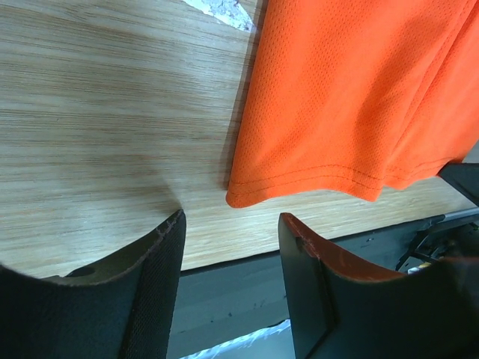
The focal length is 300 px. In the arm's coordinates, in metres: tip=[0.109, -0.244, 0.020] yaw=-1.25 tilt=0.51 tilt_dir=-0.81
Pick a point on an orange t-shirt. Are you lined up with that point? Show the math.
Orange t-shirt: at (363, 100)
Spot straight below the gripper: (222, 201)
Gap right in the picture ~ 0.078 m
Gap up in the picture ~ 0.046 m
Picture right, in the arm's axes = (cos(yaw), sin(yaw)) = (cos(-1.25), sin(-1.25)) = (0.315, -0.949)
Picture up, in the arm's axes = (-sin(yaw), cos(yaw)) = (0.949, 0.315)
Move = gap right * picture right + gap up * picture up = 0.078 * (0.315, -0.949) + 0.046 * (0.949, 0.315) = (0.068, -0.060) m
Target = tip + move = (0.109, -0.244) + (0.068, -0.060) = (0.177, -0.304) m
Length of the move = sqrt(0.068**2 + (-0.060)**2) = 0.091 m
Lined up (within 0.02 m)? 0.091 >= 0.02, so no
